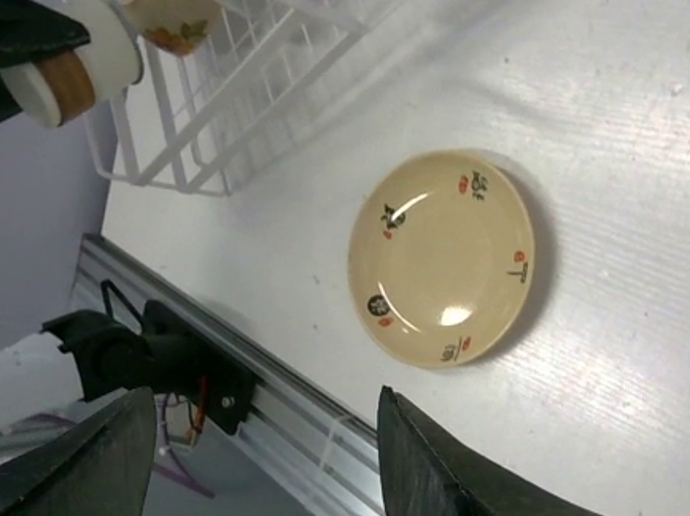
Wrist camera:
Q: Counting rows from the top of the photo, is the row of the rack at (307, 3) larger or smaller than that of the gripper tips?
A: Smaller.
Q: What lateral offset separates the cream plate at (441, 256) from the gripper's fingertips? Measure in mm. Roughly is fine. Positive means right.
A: +114
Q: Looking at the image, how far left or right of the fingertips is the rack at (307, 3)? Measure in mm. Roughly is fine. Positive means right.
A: +16
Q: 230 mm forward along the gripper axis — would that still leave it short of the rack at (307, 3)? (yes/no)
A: Yes.
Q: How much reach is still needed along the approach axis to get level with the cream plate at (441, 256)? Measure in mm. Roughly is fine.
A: 244
